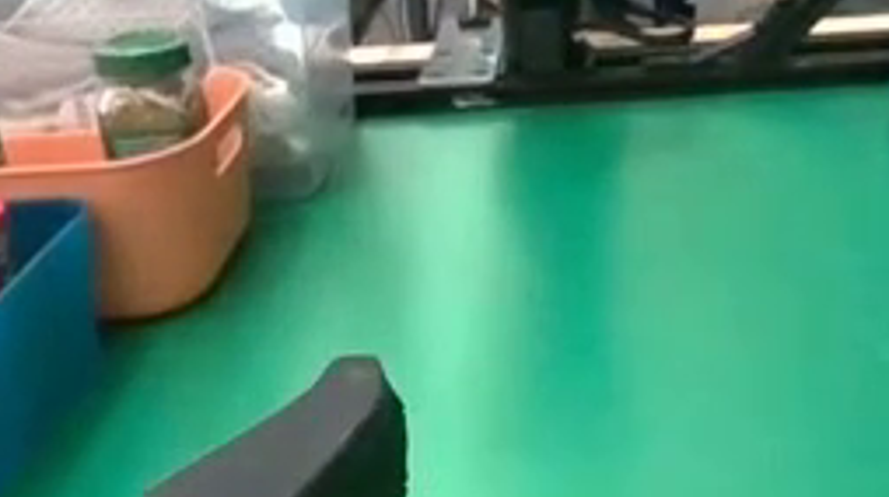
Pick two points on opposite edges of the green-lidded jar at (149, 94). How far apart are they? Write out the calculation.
Real size ≈ 4.9 cm
Edge pixels: (96, 94), (201, 94)
Apparent size = 201 - 96 = 105 px
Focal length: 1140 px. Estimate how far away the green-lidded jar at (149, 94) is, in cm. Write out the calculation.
Depth = focal length × real size / apparent size = 1140 × 4.9 / 105 = 53.2 cm
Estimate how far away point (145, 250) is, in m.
0.51
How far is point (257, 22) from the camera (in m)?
0.59
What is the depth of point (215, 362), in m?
0.49
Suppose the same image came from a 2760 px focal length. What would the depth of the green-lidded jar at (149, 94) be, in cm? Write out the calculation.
Depth = focal length × real size / apparent size = 2760 × 4.9 / 105 = 128.8 cm
